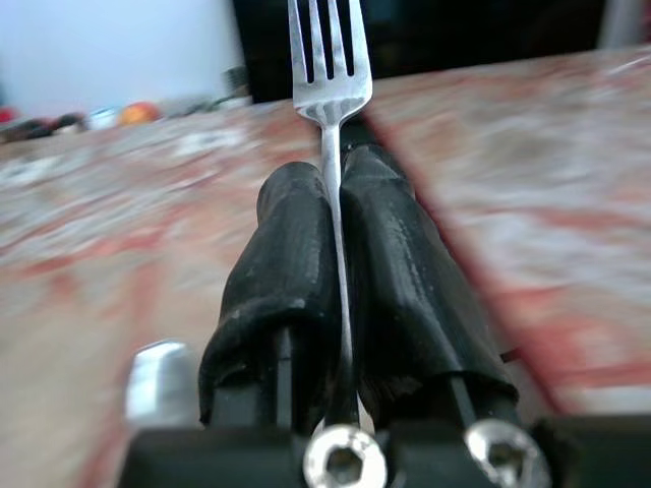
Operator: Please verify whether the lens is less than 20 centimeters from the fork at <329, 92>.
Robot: yes
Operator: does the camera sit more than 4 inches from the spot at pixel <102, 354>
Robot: yes
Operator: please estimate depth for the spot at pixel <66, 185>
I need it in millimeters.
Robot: approx. 516 millimeters
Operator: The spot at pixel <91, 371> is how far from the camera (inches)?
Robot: approx. 9.0 inches
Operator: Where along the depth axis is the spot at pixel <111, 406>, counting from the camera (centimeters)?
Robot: approx. 20.6 centimeters
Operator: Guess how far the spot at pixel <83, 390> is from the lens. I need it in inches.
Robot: approx. 8.6 inches
